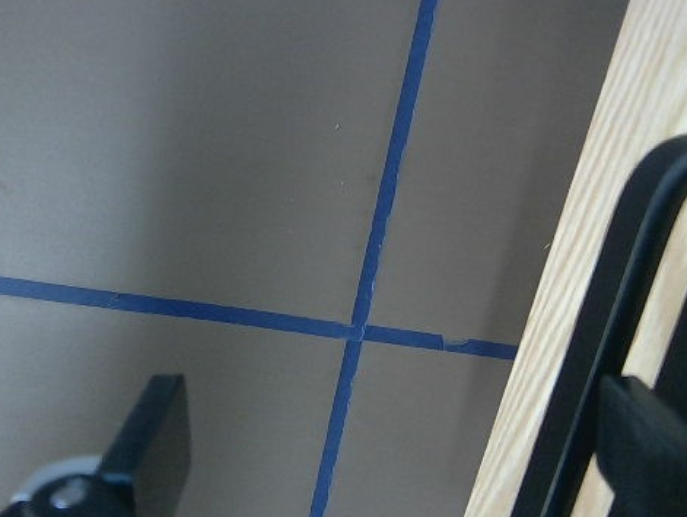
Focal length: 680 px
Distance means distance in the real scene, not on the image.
As the crow flies, point (152, 171) to point (167, 265) is 5.2 cm.
The segment joining point (667, 180) and point (655, 86) has a length of 12.6 cm.
Point (511, 450) appears at a camera distance of 29.9 cm.
The camera is separated from point (514, 332) by 42.4 cm.
Straight-line distance, point (544, 380) to point (514, 332): 14.6 cm.
